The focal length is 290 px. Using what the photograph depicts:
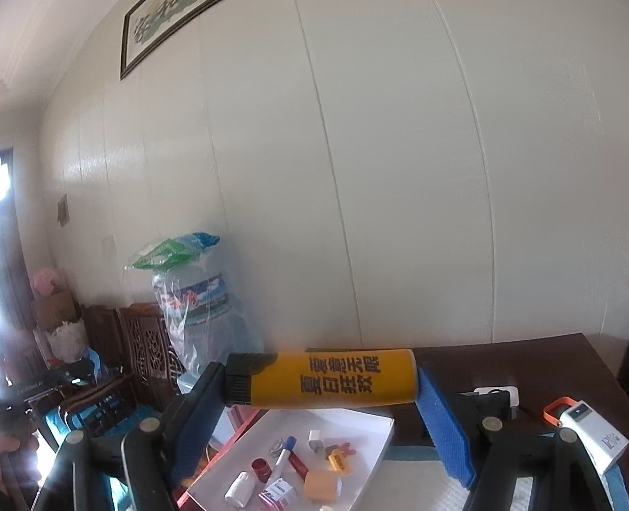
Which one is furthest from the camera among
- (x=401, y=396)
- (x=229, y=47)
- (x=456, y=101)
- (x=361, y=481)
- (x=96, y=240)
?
(x=96, y=240)

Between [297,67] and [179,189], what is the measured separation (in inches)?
23.25

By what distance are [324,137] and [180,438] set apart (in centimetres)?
76.6

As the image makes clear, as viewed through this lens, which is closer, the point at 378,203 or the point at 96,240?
the point at 378,203

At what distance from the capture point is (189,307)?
2.417 feet

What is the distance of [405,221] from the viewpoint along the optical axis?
0.70 m

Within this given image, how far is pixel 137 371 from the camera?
1.21 m

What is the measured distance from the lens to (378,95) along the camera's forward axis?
0.65m

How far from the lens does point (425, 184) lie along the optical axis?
2.171 ft

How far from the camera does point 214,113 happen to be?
844 millimetres

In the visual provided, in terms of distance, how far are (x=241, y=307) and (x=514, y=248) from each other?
2.589ft

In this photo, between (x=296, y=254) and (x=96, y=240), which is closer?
(x=296, y=254)

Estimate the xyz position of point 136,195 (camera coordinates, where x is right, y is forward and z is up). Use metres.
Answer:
(-0.783, 1.091, 0.282)

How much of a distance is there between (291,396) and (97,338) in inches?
78.60

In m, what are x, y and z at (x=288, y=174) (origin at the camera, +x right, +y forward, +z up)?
(-0.072, 0.797, 0.229)

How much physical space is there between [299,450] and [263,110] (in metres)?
0.86

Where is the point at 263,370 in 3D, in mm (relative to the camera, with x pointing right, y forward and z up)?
(-19, 102, -43)

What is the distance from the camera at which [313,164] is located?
30.04 inches

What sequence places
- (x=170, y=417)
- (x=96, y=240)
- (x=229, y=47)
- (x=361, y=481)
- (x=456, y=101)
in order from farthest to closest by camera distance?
(x=96, y=240) → (x=229, y=47) → (x=456, y=101) → (x=361, y=481) → (x=170, y=417)

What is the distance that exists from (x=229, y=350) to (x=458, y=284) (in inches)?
26.07

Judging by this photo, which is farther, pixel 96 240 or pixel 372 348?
pixel 96 240

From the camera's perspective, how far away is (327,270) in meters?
0.82

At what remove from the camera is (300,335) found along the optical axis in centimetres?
90.7
